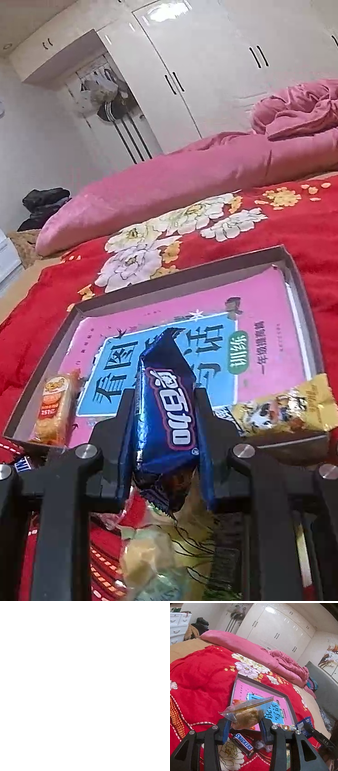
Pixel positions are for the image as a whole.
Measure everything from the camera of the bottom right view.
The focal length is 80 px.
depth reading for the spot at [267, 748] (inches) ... 6
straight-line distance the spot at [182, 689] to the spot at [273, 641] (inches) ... 109
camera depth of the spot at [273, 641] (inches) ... 90
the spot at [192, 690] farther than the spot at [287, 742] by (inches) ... 5
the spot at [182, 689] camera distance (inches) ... 6
